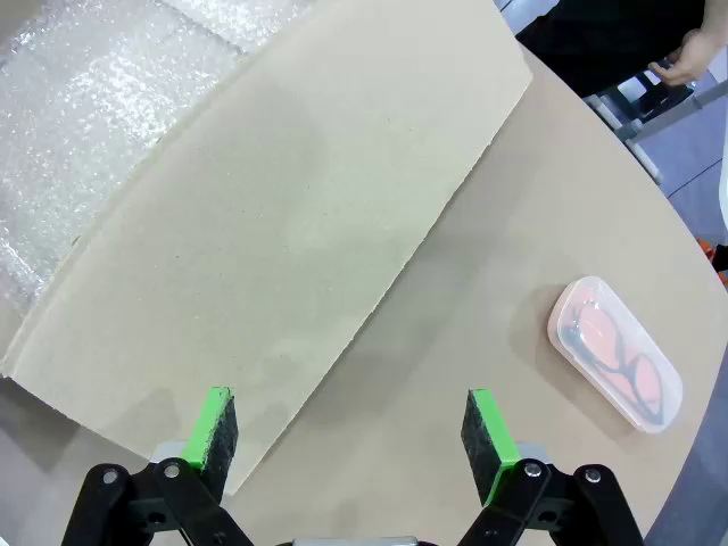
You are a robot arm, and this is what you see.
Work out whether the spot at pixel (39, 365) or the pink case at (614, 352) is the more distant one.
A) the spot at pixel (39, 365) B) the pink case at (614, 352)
B
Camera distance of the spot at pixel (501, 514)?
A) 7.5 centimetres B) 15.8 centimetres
A
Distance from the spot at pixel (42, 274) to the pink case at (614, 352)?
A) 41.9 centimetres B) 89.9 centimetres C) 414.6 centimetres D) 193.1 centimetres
A
